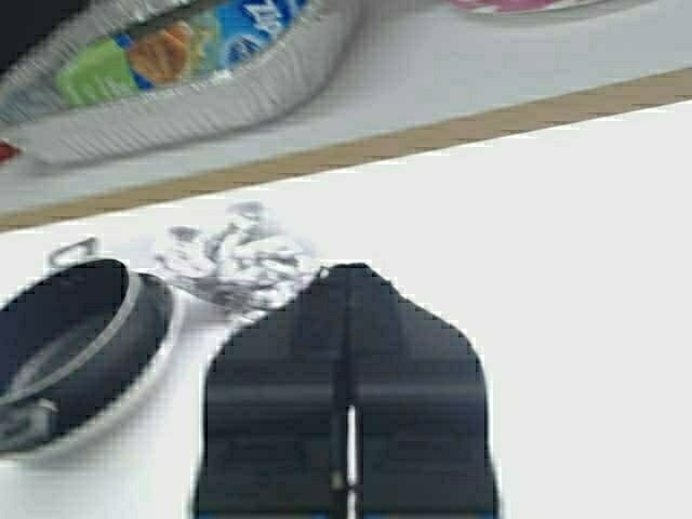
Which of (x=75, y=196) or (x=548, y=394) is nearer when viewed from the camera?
(x=548, y=394)

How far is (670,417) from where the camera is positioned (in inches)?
21.08

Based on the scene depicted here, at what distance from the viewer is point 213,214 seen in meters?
0.806

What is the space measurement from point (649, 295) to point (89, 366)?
1.723 ft

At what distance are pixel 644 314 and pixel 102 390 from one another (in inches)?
20.21

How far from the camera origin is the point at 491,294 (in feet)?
2.282

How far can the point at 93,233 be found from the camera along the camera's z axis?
0.888m

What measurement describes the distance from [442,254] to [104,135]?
0.421 metres

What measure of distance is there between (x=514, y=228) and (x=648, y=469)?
0.982 ft

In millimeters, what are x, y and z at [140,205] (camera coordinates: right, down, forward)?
(-297, -47, 877)

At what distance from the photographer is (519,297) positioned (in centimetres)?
68.0

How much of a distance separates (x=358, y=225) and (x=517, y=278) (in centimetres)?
19.4

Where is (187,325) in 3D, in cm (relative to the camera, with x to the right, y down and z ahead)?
(-22.1, 9.8, 81.6)

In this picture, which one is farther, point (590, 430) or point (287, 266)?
point (287, 266)

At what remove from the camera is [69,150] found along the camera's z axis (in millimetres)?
854

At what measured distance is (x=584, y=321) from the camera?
0.631 m

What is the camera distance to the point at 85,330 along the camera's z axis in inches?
32.14

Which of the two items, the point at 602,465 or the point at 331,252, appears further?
the point at 331,252

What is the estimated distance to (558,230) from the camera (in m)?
0.727

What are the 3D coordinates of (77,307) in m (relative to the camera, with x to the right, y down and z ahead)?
(-0.355, 0.077, 0.825)

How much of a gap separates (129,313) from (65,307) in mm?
191
